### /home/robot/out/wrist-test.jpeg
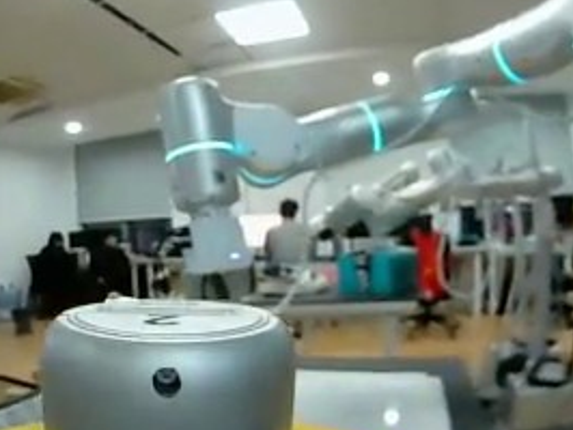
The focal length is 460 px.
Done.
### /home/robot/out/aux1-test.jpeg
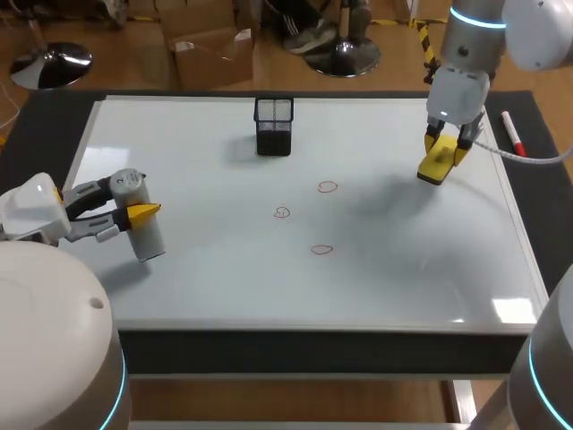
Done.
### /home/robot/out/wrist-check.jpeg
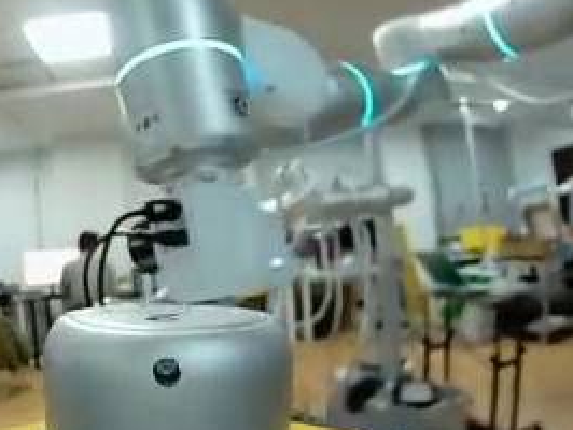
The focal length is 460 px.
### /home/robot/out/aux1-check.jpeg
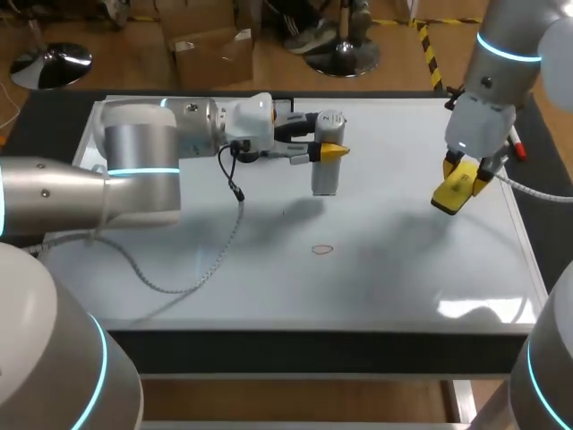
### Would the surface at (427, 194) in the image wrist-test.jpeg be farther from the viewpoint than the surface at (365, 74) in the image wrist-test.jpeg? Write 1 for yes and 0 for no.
0

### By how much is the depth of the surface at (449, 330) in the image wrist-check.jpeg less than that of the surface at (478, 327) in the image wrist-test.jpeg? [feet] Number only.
5

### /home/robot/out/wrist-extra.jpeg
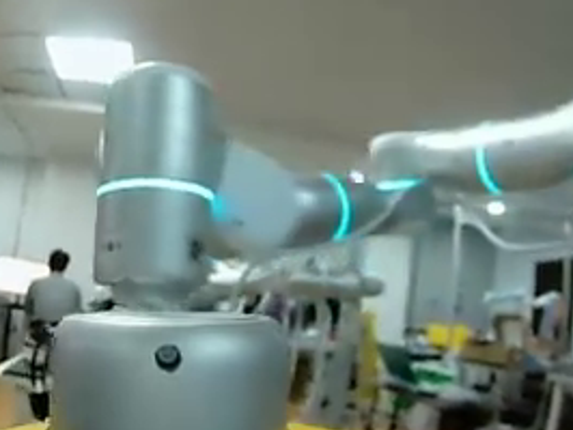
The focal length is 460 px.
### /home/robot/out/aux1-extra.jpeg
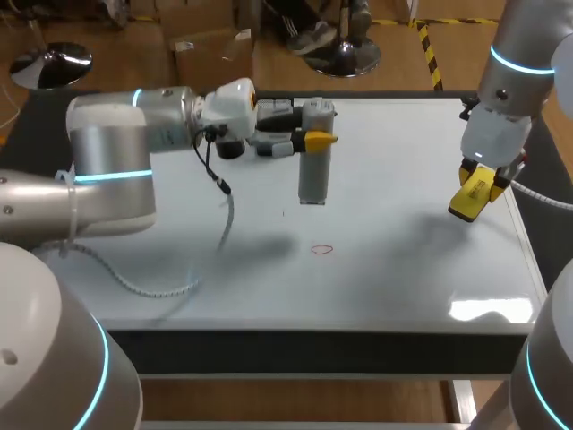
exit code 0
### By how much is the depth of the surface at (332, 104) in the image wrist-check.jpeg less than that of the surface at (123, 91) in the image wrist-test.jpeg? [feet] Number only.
13

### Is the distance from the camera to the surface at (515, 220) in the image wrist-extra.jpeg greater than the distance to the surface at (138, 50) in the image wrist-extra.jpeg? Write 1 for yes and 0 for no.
1

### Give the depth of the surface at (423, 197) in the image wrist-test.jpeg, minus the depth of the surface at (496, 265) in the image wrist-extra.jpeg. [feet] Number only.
-11

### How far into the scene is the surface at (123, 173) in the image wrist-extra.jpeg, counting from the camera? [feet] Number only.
1

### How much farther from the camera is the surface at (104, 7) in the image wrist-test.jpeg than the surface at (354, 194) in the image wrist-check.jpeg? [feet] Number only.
3

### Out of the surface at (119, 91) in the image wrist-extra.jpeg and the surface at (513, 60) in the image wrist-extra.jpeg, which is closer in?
surface at (119, 91) in the image wrist-extra.jpeg

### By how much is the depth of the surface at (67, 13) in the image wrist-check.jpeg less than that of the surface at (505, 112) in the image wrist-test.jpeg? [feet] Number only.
7

